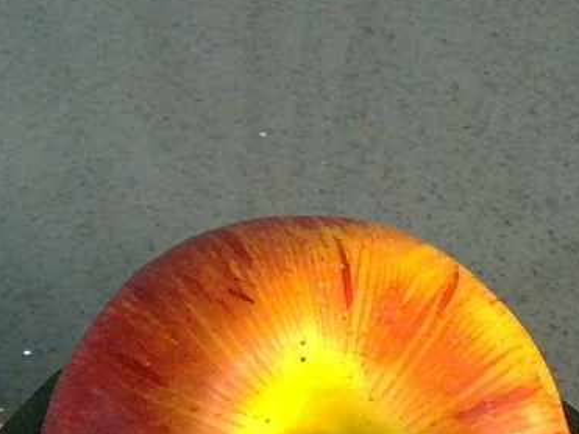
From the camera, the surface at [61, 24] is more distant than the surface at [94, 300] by 4.1 inches.
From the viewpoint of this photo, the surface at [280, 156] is 14.2 inches away.
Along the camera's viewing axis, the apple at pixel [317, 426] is 2.8 inches out.
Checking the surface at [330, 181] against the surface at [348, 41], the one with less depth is the surface at [330, 181].
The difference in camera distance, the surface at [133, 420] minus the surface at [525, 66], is -13.7 inches.
